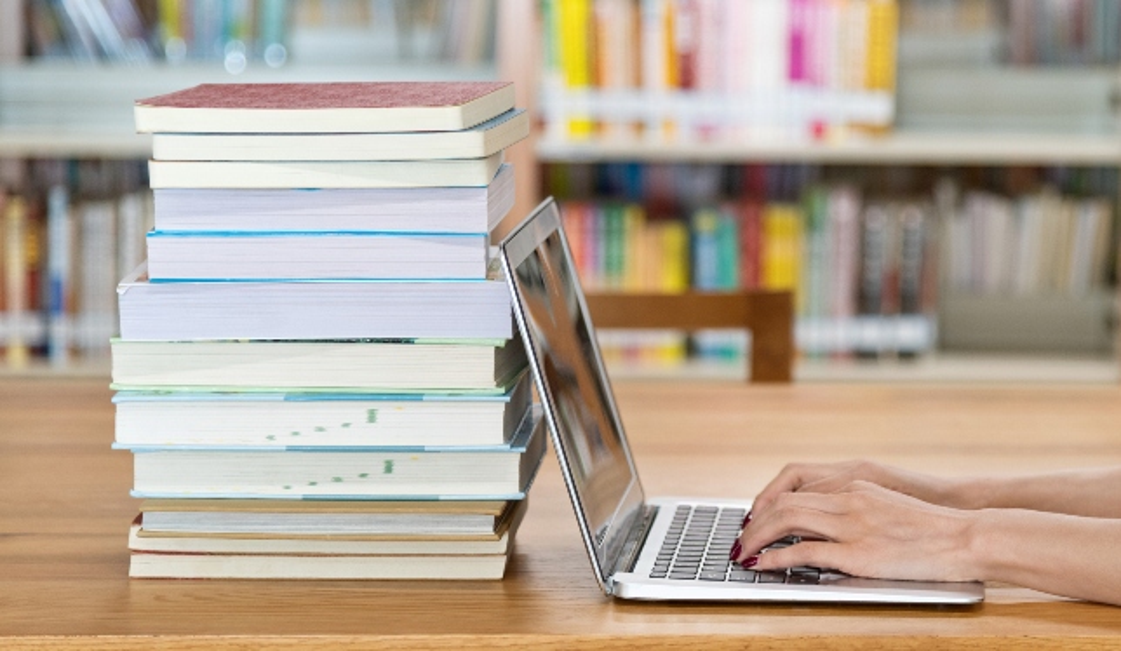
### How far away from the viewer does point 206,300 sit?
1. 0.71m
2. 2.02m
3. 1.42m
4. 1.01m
3

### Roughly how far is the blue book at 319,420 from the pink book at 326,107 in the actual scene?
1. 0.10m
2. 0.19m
2

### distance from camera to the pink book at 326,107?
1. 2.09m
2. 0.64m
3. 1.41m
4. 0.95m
3

